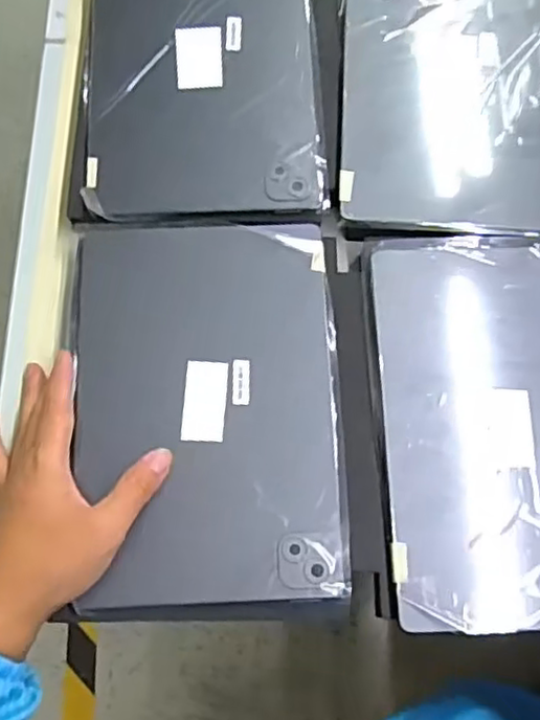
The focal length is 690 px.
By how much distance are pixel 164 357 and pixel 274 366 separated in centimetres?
7.3

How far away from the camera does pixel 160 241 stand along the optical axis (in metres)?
0.49

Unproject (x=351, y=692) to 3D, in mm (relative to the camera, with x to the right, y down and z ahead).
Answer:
(117, 479, 964)

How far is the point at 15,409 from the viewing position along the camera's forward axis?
0.48 m

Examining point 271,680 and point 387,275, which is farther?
point 271,680

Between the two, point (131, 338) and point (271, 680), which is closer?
point (131, 338)

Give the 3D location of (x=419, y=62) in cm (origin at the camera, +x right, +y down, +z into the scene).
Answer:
(11.4, -22.7, 54.0)

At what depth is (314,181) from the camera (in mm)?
504

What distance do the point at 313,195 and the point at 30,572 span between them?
314 millimetres

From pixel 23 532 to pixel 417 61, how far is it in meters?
0.44

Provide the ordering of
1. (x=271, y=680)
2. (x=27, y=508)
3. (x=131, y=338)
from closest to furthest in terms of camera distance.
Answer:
(x=27, y=508), (x=131, y=338), (x=271, y=680)

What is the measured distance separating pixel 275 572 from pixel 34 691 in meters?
0.15

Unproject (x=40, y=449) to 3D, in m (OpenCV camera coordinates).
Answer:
(-0.136, 0.053, 0.405)

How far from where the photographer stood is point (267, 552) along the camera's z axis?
42.0cm

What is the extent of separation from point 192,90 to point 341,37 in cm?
12.4

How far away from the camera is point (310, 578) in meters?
0.41

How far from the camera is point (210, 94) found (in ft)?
1.72

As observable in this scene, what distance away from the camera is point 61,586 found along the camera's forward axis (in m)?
0.38

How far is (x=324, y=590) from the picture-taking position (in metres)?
0.41

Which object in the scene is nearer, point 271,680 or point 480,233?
point 480,233

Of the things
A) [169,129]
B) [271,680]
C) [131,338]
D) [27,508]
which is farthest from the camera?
[271,680]

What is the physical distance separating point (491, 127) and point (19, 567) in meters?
0.45

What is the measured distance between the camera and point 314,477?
43.2cm
